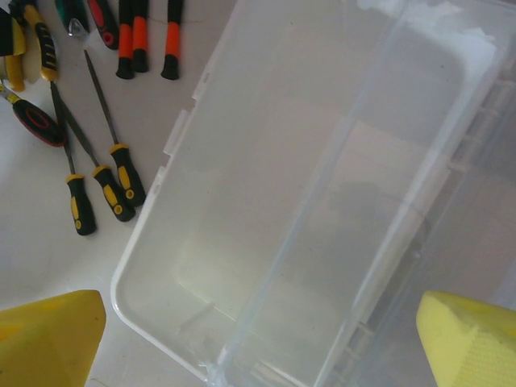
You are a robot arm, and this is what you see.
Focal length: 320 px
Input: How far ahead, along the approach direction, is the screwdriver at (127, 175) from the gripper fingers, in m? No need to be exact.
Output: Something like 0.20 m.
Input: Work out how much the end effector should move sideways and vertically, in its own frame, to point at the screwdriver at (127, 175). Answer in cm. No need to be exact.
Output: It's 12 cm to the left and 4 cm down.
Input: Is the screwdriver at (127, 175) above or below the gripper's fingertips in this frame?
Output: The screwdriver at (127, 175) appears above the gripper's fingertips in the frame.
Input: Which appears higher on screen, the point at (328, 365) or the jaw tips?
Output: The jaw tips are higher in the image.
